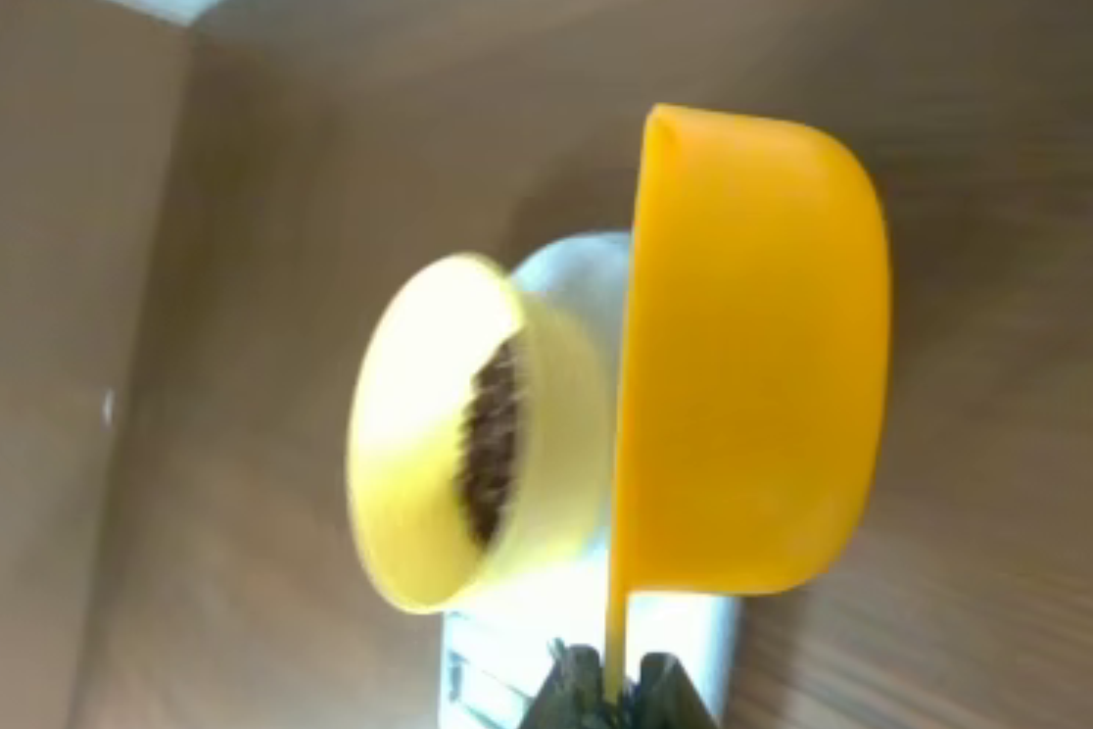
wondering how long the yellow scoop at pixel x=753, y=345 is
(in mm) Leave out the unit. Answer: 58
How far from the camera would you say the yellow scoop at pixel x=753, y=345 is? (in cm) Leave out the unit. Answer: 10.6
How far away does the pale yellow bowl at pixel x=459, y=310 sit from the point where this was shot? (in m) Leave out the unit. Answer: 0.358
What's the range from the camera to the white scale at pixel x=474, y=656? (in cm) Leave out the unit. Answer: 39.8
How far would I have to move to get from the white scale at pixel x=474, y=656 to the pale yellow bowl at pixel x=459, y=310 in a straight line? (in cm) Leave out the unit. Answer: 14.9
